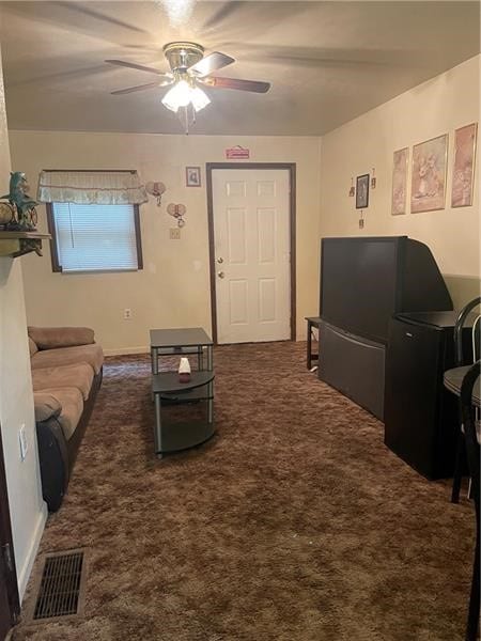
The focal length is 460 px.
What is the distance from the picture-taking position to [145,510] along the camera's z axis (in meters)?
2.28

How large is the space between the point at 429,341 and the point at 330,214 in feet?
10.4

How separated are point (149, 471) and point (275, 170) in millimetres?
3953

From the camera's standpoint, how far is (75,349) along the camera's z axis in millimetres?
3816

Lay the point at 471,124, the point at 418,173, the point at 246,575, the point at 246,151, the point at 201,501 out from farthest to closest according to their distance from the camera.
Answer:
1. the point at 246,151
2. the point at 418,173
3. the point at 471,124
4. the point at 201,501
5. the point at 246,575

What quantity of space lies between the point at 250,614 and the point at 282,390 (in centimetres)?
240

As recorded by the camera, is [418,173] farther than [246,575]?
Yes

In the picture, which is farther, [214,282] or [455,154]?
[214,282]

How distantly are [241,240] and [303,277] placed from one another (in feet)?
2.96

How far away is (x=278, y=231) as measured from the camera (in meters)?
5.57

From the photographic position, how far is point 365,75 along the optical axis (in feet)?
10.9

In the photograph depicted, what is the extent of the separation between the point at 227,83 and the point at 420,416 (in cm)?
225

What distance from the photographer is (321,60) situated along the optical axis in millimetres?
2982

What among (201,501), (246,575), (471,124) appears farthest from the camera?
(471,124)

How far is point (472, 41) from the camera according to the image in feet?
8.96

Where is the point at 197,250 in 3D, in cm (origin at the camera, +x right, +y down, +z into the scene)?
(-50, -82, 537)

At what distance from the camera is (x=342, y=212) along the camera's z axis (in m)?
5.04

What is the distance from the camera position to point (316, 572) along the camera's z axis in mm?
1836

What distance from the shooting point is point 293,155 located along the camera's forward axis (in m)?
5.43

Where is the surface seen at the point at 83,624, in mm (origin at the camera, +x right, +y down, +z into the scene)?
(-550, 1068, 1617)

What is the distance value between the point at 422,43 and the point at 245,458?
270 cm

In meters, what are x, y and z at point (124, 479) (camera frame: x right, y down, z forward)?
(-0.65, 0.89, 2.58)

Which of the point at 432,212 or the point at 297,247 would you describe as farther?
the point at 297,247
